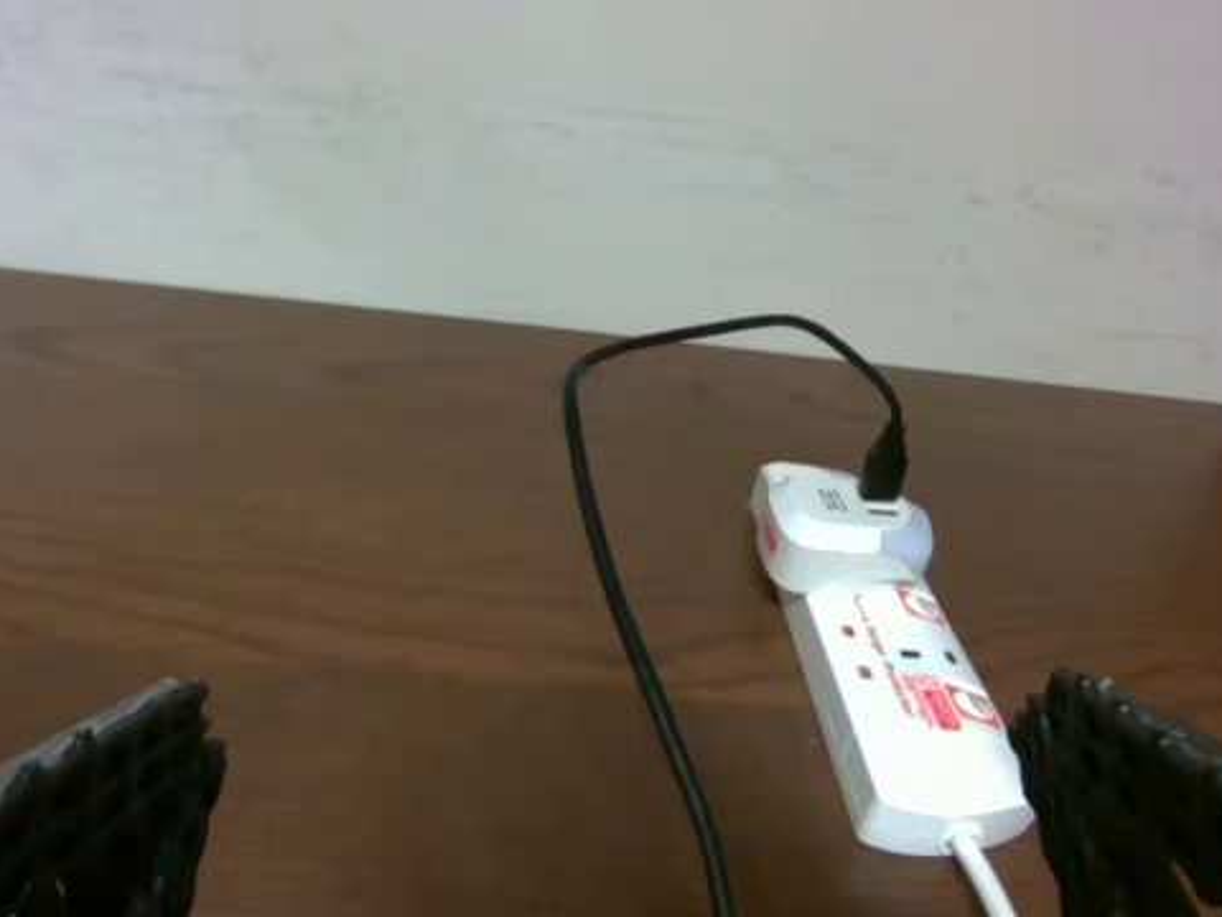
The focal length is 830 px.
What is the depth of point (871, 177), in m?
0.562
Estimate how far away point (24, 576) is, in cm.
34.0
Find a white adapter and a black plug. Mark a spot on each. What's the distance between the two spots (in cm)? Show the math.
White adapter: at (915, 727), depth ≈ 29.6 cm
Black plug: at (887, 472), depth ≈ 37.5 cm
Gap across the image ≈ 9.1 cm
Depth gap = 37.5 − 29.6 = 7.9 cm
Distance = √(gap across the image² + depth gap²) = √(9.1² + 7.9²) = 12.1 cm
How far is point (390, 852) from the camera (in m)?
0.253
